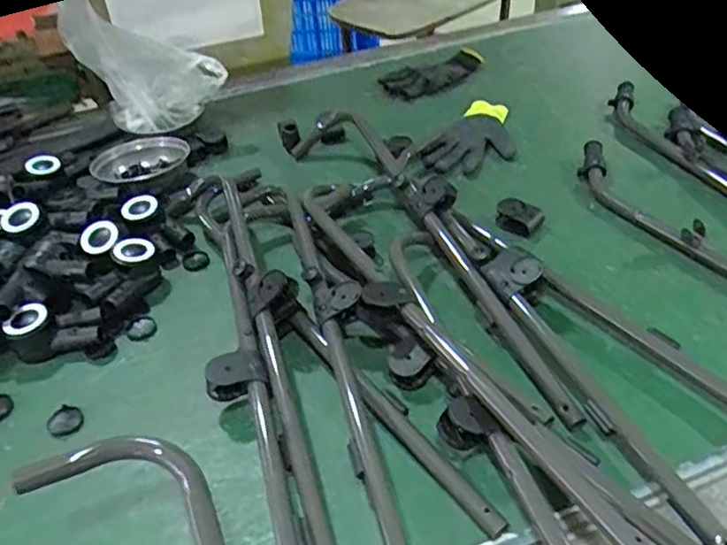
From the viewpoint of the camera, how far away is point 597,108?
1.130 metres

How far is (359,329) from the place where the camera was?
30.28 inches

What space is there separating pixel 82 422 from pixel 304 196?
1.325 feet

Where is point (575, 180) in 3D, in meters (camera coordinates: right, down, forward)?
(0.318, -0.139, 0.960)

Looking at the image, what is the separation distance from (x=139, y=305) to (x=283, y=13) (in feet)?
2.766

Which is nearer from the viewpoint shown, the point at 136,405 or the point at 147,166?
the point at 136,405

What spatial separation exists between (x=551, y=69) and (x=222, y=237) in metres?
0.784

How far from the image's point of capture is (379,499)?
0.562 metres

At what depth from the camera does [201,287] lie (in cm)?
82.0

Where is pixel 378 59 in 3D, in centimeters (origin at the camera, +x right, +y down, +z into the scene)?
(3.3, -45.3, 136.3)

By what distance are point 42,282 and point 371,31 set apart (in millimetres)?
1873

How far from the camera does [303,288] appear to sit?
2.501ft

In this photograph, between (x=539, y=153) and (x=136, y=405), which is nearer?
(x=136, y=405)

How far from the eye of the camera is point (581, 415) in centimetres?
61.1

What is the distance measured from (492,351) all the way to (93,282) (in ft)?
1.595

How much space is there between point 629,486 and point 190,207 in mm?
680

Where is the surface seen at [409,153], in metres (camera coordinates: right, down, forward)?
(0.072, -0.187, 1.005)

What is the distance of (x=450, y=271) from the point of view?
838 millimetres

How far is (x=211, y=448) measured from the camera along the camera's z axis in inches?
25.26

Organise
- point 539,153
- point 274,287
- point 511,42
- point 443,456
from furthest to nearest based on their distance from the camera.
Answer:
point 511,42 > point 539,153 > point 274,287 > point 443,456

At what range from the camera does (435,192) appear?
0.837 m

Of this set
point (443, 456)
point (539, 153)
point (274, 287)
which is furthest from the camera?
point (539, 153)
